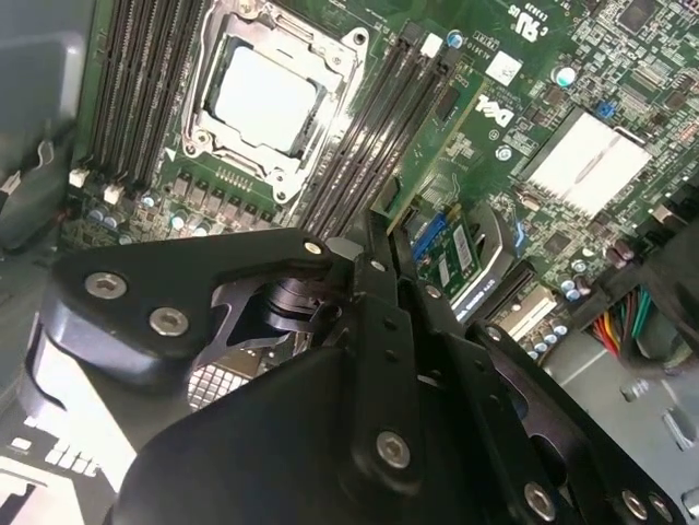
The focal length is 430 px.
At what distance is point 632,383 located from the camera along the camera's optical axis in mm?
232

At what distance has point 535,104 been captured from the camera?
21.1 cm

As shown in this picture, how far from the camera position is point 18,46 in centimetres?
17.8

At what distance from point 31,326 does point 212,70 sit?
16.3cm

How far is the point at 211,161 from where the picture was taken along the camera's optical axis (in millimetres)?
244

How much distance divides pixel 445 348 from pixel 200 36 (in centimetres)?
19.0

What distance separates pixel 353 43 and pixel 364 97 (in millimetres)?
26

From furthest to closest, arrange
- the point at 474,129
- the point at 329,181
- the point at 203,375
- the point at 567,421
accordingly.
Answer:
the point at 203,375 > the point at 329,181 > the point at 474,129 > the point at 567,421

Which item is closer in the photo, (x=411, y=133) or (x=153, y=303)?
(x=153, y=303)

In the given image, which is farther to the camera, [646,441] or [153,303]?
[646,441]

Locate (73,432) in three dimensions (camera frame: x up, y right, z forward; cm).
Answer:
(-3.1, -4.9, 7.6)

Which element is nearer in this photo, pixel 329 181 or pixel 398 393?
pixel 398 393

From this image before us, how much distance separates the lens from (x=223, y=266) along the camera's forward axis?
0.308 ft

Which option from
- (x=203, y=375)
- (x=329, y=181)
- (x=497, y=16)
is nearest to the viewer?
(x=497, y=16)

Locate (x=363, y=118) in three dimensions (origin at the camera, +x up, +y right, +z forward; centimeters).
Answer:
(7.2, 0.8, 22.1)

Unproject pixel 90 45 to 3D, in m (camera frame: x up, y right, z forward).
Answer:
(0.107, -0.129, 0.214)

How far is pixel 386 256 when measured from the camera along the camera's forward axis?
142 millimetres

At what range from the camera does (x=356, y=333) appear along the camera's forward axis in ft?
0.296

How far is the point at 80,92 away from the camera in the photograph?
23.0cm

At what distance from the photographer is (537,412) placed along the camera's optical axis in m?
0.104

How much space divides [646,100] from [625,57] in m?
0.024

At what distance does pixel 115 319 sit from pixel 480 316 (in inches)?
9.60

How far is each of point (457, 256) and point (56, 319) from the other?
17.2cm
